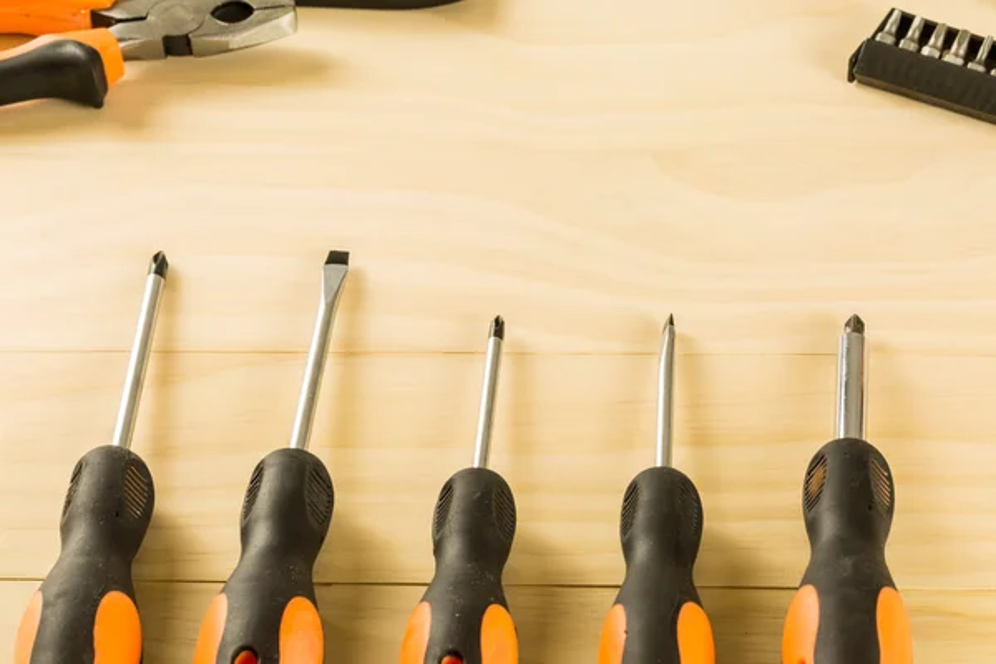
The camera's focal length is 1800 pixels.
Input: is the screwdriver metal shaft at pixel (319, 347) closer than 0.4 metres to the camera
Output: nope
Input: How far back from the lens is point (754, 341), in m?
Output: The depth is 0.682 metres.
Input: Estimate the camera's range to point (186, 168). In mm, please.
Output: Point (186, 168) sits about 733 millimetres away.
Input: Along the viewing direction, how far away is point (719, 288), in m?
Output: Around 0.696 metres.
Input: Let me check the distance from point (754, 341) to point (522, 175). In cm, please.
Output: Around 12.0 centimetres, point to point.
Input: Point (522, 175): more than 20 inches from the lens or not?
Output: yep
